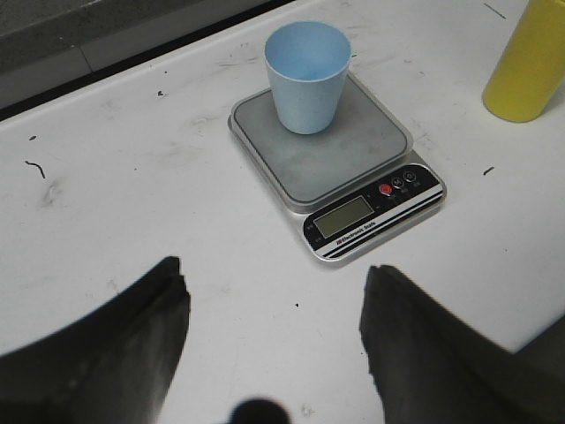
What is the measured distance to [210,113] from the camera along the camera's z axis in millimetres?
494

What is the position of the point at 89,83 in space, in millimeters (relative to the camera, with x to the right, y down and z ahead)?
(-236, -132, 531)

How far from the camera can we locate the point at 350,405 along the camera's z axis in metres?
0.33

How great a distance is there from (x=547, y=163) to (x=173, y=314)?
1.491 feet

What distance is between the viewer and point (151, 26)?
51.7cm

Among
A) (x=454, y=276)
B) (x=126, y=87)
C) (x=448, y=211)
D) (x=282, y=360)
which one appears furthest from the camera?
(x=126, y=87)

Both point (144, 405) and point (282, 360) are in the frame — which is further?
point (282, 360)

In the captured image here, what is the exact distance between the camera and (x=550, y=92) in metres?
0.44

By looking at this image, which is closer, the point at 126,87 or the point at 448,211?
the point at 448,211

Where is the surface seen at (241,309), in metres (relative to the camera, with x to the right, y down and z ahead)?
(-0.036, 0.101, 0.374)

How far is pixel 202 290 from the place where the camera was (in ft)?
1.26

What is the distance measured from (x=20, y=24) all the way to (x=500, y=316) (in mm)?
526

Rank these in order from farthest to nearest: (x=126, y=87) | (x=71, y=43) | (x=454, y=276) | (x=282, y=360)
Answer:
(x=126, y=87) → (x=71, y=43) → (x=454, y=276) → (x=282, y=360)

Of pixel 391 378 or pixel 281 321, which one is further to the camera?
pixel 281 321

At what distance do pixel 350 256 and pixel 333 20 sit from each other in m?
0.34

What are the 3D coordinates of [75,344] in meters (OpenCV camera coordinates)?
(-0.035, 0.026, 0.074)

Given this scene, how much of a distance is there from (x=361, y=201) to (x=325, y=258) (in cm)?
6.6

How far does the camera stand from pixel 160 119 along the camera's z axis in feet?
1.61

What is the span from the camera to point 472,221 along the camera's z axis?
0.41 metres

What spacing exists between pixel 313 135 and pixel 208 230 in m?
0.14

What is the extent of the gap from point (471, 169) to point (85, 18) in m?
0.43

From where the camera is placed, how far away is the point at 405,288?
10.0 cm

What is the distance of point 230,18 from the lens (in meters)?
0.57
